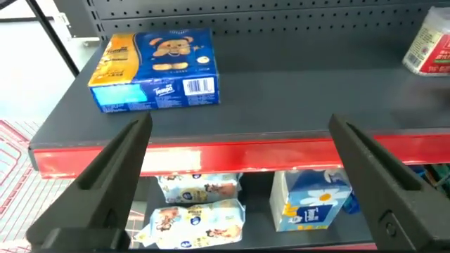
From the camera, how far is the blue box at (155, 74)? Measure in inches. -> 11.1 inches
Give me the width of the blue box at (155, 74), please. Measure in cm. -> 15.7 centimetres
